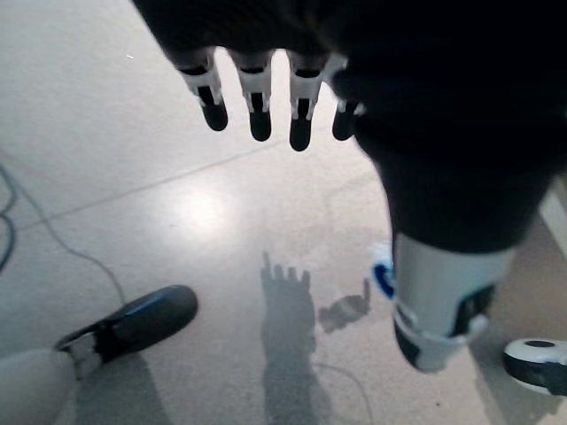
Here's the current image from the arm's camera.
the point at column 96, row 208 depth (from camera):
47.2 cm.
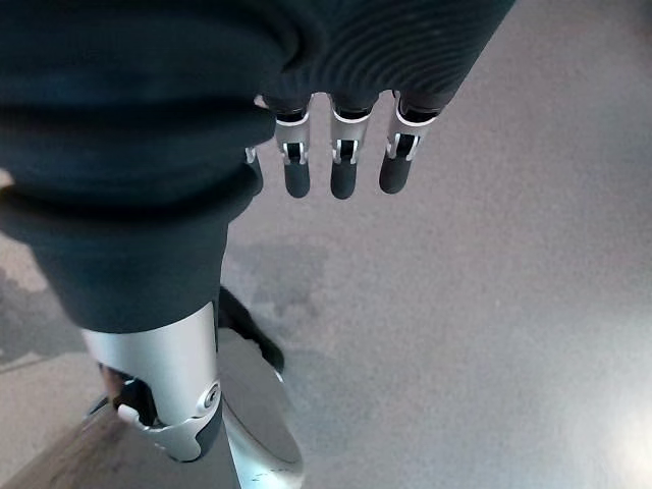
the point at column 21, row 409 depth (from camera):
47.1 cm.
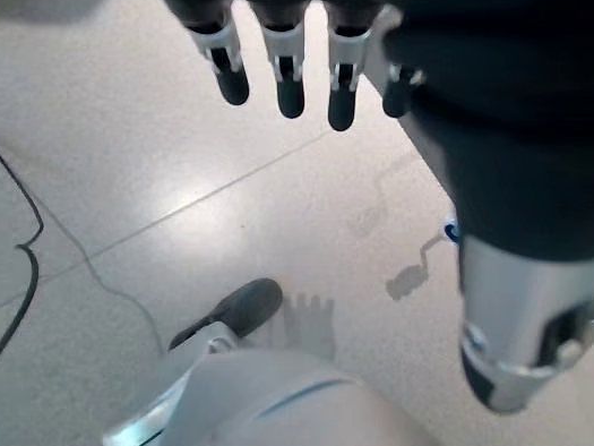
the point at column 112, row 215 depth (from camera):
62.2 cm.
